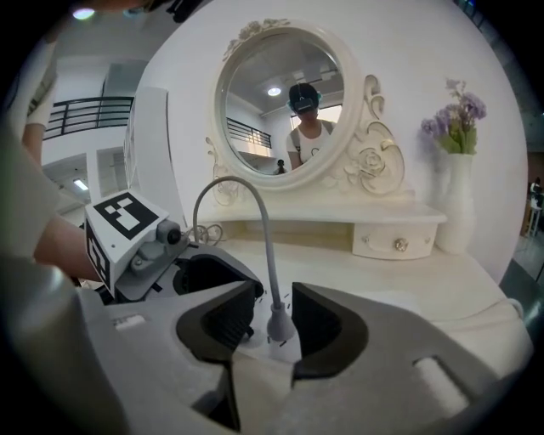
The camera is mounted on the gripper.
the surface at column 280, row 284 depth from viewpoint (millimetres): 208
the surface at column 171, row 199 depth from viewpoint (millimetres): 786
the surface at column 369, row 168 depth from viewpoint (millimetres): 251
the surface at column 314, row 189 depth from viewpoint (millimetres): 347
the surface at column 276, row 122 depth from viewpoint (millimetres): 360
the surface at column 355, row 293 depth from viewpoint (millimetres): 152
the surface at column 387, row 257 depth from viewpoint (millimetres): 195
